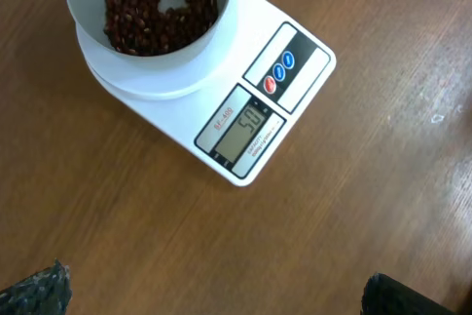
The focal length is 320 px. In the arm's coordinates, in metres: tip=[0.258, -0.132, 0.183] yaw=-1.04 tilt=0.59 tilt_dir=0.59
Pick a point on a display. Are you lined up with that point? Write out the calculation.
Display: at (250, 121)
Where the gripper would land: (229, 241)
Offset right in the image ≈ 0.019 m
Offset up in the image ≈ 0.106 m
Image right, in the arm's axes = (cos(yaw), sin(yaw)) = (cos(-1.04), sin(-1.04)) = (0.506, -0.862)
Image up, in the arm's axes = (-sin(yaw), cos(yaw)) = (0.862, 0.506)
Move = offset right × image right + offset up × image up = 0.019 × (0.506, -0.862) + 0.106 × (0.862, 0.506) = (0.101, 0.037) m
Target = tip + move = (0.258, -0.132) + (0.101, 0.037) = (0.359, -0.095) m
Length of the move = √(0.101² + 0.037²) = 0.108 m
Lined up (within 0.02 m)? 0.108 ≥ 0.02, so no
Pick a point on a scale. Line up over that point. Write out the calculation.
Scale: at (224, 97)
Where the gripper would land: (229, 241)
Offset right in the image ≈ -0.004 m
Offset up in the image ≈ 0.128 m
Image right, in the arm's axes = (cos(yaw), sin(yaw)) = (cos(-1.04), sin(-1.04)) = (0.506, -0.862)
Image up, in the arm's axes = (-sin(yaw), cos(yaw)) = (0.862, 0.506)
Move = offset right × image right + offset up × image up = -0.004 × (0.506, -0.862) + 0.128 × (0.862, 0.506) = (0.108, 0.068) m
Target = tip + move = (0.258, -0.132) + (0.108, 0.068) = (0.366, -0.064) m
Length of the move = √(0.108² + 0.068²) = 0.128 m
Lined up already (within 0.02 m)? 0.128 ≥ 0.02, so no
